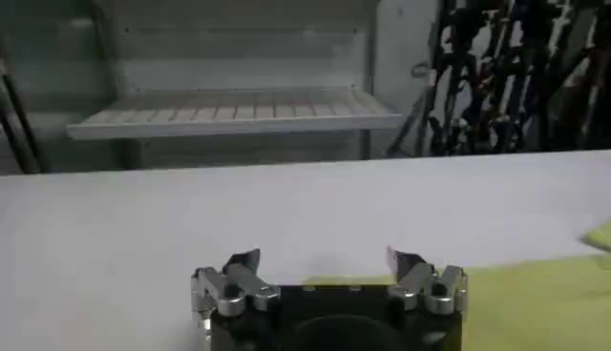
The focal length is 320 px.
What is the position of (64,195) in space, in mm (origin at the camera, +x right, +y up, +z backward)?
(-289, -19, -373)

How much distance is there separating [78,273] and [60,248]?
4.9 cm

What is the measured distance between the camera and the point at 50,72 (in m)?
0.78

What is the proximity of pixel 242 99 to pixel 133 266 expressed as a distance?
86.0 centimetres

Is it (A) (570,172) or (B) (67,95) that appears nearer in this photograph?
(A) (570,172)

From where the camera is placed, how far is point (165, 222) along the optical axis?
0.32m

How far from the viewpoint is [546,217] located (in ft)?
1.09

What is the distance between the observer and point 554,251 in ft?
0.94

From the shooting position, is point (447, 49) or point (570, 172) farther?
point (447, 49)

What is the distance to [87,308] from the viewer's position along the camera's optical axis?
227 millimetres

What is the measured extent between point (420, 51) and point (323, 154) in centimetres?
53.8

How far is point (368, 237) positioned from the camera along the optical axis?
11.94 inches

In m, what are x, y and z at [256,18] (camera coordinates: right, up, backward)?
(-0.172, 0.553, -1.078)

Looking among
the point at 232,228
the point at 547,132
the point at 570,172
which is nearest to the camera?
the point at 232,228

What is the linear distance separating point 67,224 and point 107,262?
92 mm

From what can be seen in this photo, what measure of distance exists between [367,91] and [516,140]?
579 mm

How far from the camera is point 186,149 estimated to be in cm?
120.1

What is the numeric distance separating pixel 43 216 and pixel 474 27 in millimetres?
1109

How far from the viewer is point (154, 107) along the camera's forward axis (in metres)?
0.97

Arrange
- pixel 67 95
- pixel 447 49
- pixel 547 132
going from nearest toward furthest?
pixel 67 95, pixel 447 49, pixel 547 132

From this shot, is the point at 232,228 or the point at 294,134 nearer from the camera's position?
the point at 232,228

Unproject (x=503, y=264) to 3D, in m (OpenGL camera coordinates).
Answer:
(0.169, -0.073, -0.269)

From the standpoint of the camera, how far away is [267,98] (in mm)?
1073
